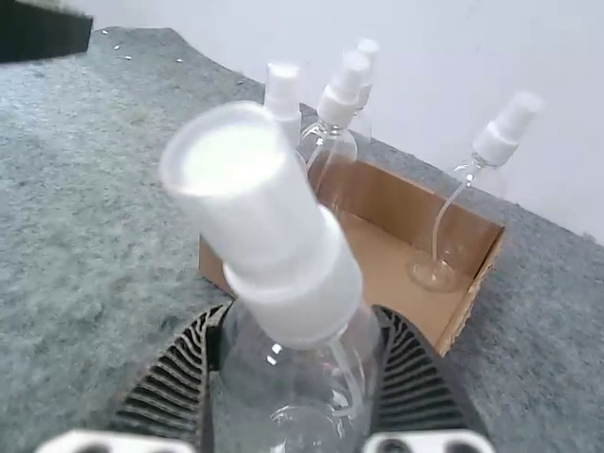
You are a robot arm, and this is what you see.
(1) What's the camera's distance to the surface at (216,72)?
1. 2437 millimeters
2. 1527 millimeters
3. 956 millimeters
4. 599 millimeters
Solution: 4.
(2) For this photo, is the surface at (517,289) or the surface at (135,280) closer to the camera?
1. the surface at (517,289)
2. the surface at (135,280)
Solution: 2.
(3) Estimate the camera's range to the surface at (507,354).
1. 203 millimeters
2. 403 millimeters
3. 144 millimeters
4. 286 millimeters
Solution: 4.
(4) How far into the scene is the surface at (570,373), counting from the camera?
1. 283 millimeters
2. 64 millimeters
3. 173 millimeters
4. 105 millimeters
Solution: 1.
(5) Taking depth into account, what's the distance between the surface at (216,72) and the surface at (141,401)?
1. 581 millimeters
2. 123 millimeters
3. 268 millimeters
4. 57 millimeters
Solution: 1.
(6) The surface at (141,401) — depth?
1. 85 millimeters
2. 145 millimeters
Solution: 1.
